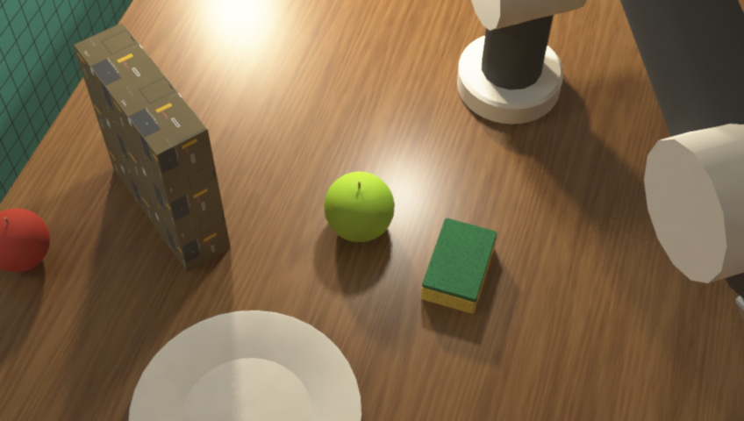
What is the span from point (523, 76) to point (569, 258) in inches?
8.93

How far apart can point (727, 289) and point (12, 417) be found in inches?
29.64

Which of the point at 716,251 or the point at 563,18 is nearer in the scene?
the point at 716,251

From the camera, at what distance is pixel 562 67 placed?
1.292m

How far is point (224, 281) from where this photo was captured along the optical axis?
3.637 ft

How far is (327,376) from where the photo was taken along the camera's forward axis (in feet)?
3.385

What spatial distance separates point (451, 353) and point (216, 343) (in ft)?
0.793

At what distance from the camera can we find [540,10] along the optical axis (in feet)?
3.627

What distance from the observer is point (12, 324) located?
1.077 metres

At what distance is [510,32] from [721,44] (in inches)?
19.14

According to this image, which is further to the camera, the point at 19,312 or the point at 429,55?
the point at 429,55

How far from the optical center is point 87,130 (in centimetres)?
122.9

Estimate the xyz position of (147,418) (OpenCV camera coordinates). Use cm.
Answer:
(-21.8, 20.3, 100.3)

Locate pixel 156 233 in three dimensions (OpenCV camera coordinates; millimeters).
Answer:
(-239, 26, 1144)

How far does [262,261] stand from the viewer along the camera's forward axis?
1.124 m

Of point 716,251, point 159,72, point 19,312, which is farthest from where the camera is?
point 19,312

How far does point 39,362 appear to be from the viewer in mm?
1052
